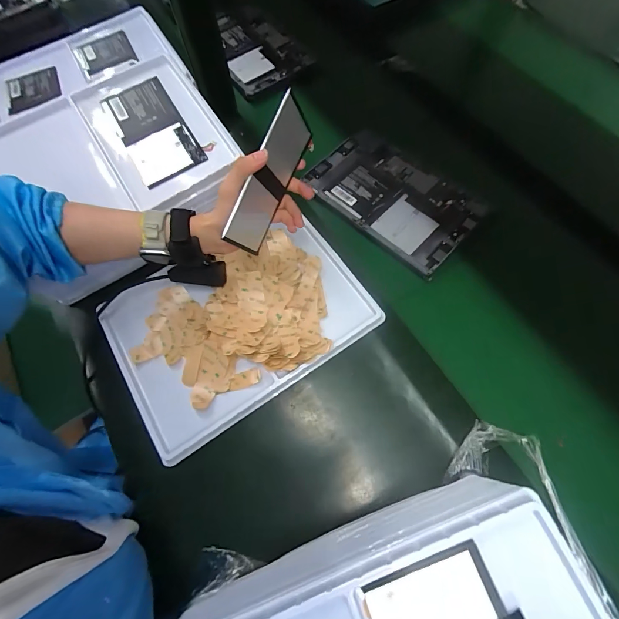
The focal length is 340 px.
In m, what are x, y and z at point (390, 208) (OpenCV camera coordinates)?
(0.123, -0.153, 0.515)

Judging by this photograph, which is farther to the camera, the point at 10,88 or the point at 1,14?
the point at 1,14

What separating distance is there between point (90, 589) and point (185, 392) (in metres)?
0.22

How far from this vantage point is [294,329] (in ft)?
1.45

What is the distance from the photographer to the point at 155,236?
0.40 meters

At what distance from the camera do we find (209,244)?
0.41 meters

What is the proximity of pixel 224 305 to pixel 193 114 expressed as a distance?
0.28 m

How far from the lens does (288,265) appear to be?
486 mm

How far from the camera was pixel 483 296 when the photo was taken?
488 mm

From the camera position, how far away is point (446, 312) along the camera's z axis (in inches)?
19.80

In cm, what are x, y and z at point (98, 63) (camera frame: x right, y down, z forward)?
(-39.4, -46.0, 63.8)

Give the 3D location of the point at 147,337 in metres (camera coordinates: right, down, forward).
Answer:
(-0.218, 0.038, 0.461)

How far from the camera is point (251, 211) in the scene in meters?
0.48

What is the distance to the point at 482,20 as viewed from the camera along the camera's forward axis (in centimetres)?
75.7

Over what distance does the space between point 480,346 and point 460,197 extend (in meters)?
0.23

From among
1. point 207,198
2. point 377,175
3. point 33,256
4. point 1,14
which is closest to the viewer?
point 33,256

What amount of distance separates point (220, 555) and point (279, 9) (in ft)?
3.52

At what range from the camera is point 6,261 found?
34.8cm

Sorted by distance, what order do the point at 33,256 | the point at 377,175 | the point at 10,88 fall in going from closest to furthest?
the point at 33,256, the point at 377,175, the point at 10,88

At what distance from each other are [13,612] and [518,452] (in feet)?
1.44

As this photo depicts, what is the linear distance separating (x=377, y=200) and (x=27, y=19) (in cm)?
85.3

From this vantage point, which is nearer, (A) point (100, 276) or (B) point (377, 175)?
(A) point (100, 276)
